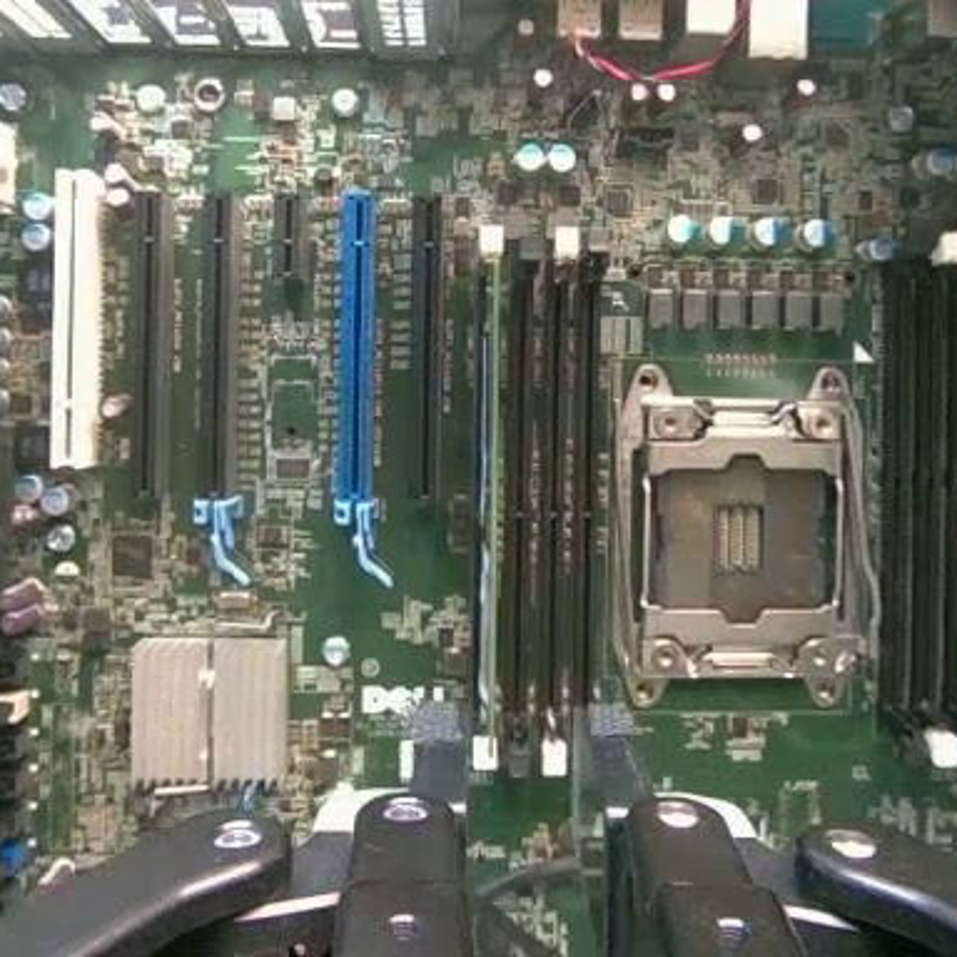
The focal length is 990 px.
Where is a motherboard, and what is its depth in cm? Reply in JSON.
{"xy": [514, 385], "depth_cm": 29.8}
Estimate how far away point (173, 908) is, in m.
0.084
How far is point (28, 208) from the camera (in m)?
0.290
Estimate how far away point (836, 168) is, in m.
0.305
